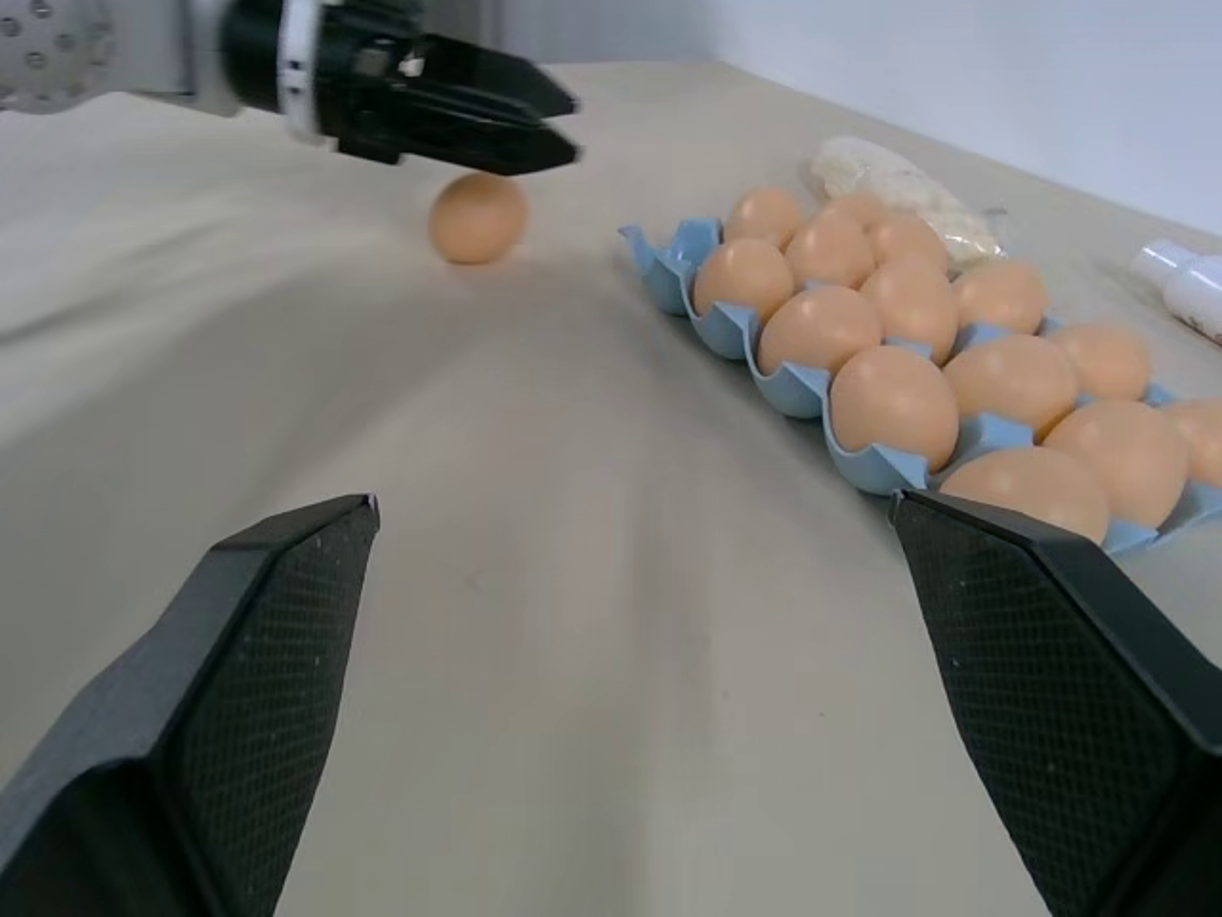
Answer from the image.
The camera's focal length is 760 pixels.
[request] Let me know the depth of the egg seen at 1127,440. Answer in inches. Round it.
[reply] 10 in
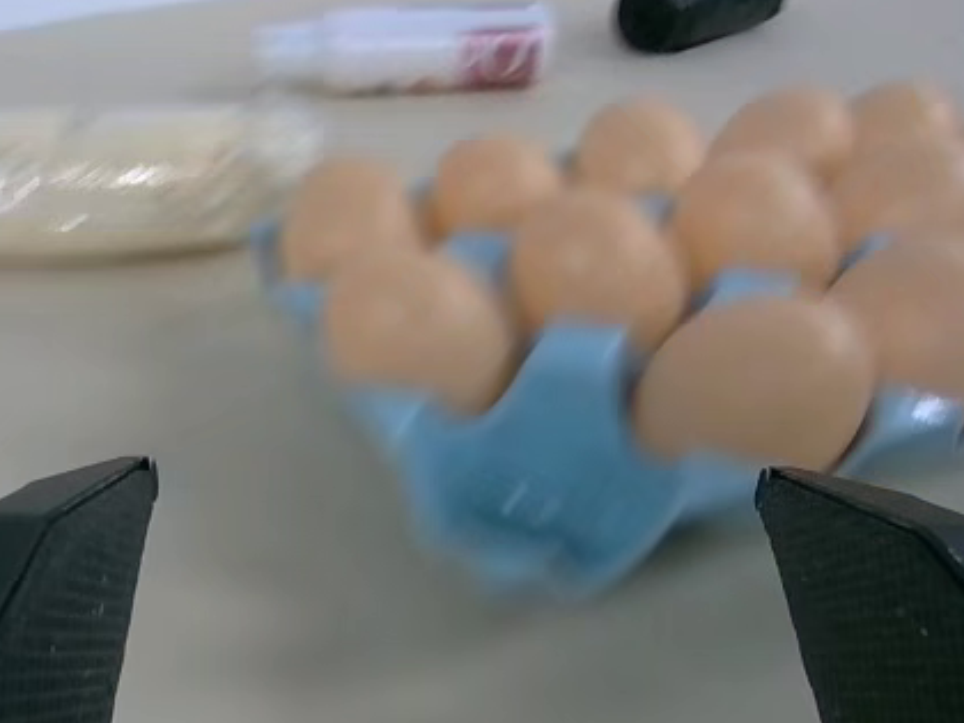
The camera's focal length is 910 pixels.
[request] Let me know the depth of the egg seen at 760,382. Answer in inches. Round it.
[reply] 6 in
